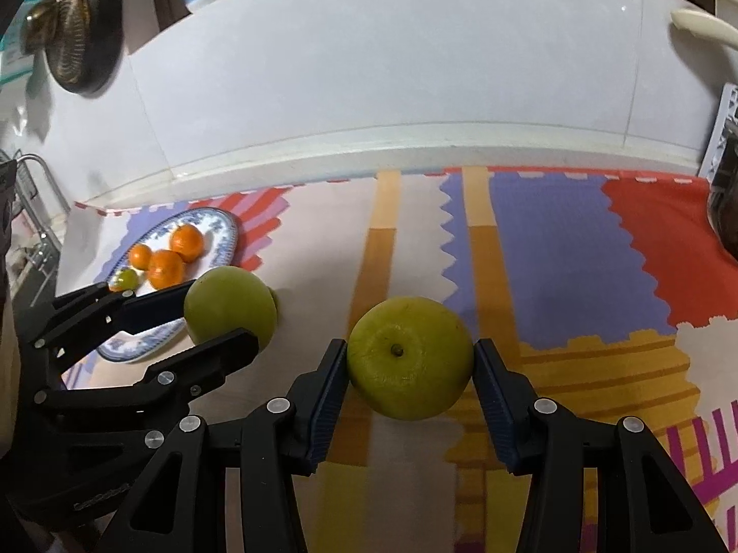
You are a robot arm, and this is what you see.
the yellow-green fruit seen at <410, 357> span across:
5 centimeters
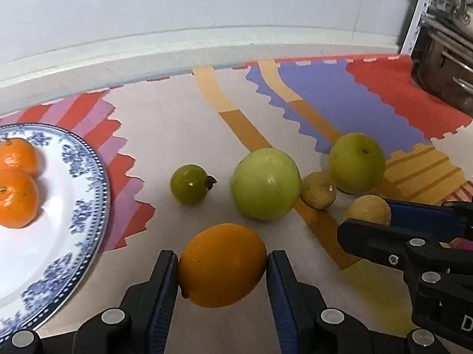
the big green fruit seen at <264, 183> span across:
5 centimeters
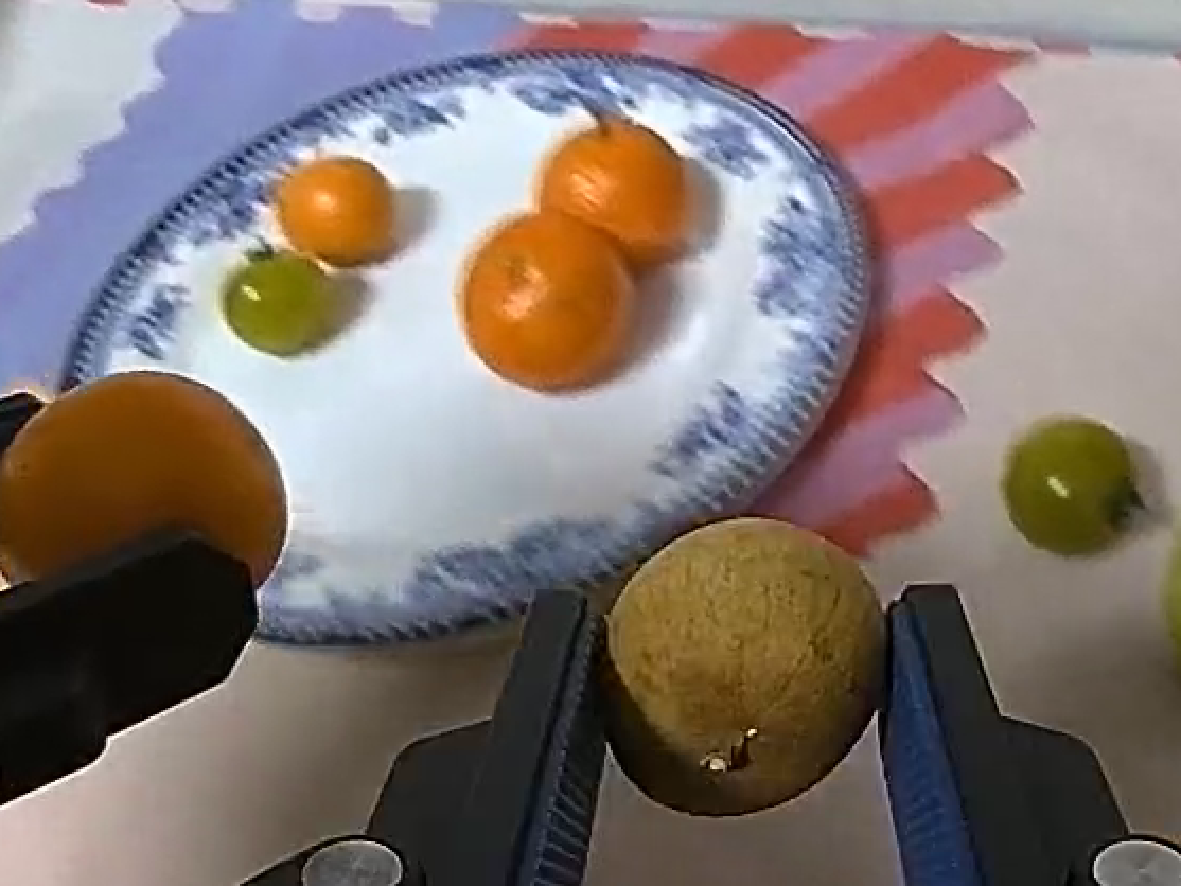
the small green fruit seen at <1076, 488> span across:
3 centimeters
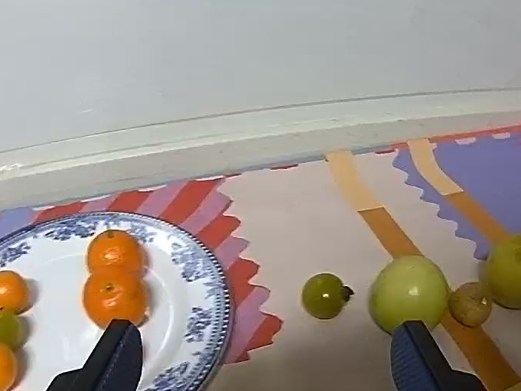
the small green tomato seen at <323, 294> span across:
3 centimeters
